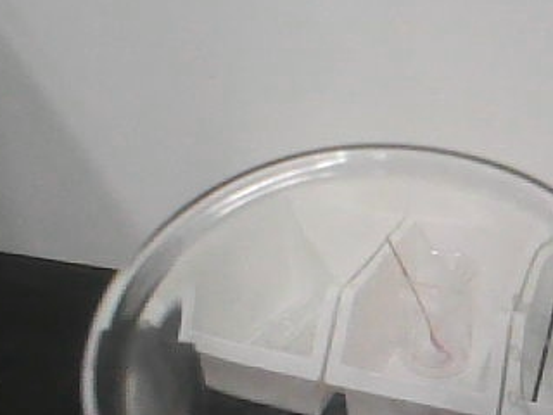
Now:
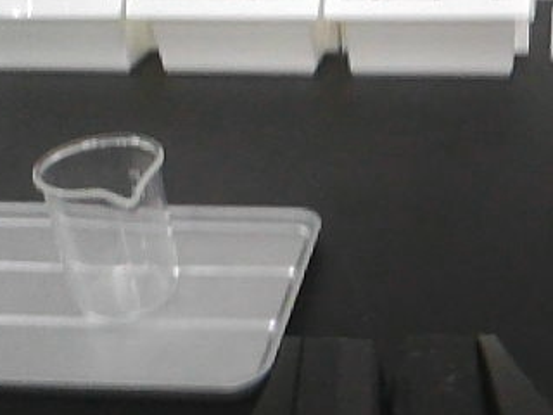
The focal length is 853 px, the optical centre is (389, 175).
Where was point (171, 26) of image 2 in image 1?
[361, 395]
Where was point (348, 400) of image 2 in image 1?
on the gripper
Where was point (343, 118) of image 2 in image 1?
out of view
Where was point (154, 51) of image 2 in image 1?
[342, 401]
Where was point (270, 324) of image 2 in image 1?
out of view
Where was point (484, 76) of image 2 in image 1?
out of view
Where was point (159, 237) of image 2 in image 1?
out of view
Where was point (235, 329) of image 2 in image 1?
out of view
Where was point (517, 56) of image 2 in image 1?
out of view
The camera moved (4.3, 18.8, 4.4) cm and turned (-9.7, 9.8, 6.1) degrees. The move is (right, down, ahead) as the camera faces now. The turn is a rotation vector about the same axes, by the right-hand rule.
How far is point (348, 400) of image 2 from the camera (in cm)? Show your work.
In image 1: it moves with the camera, so can't triangulate
Estimated depth: about 9.7 cm
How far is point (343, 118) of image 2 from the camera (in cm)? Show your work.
In image 1: out of view, so can't triangulate
Estimated depth: about 62.3 cm
